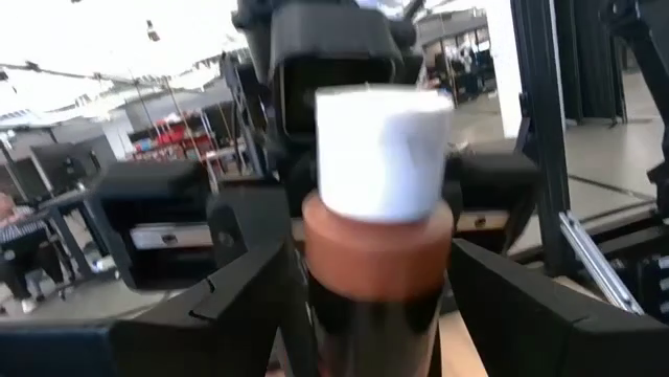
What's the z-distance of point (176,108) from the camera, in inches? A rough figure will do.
Point (176,108) sits about 182 in away.
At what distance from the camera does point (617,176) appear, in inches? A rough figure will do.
Close to 104 in.
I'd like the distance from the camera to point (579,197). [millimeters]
Maybe 2536 mm.
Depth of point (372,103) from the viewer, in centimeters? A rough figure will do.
6 cm or so.
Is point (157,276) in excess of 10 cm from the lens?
yes
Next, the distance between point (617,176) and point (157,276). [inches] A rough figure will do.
I'd say 134 in.
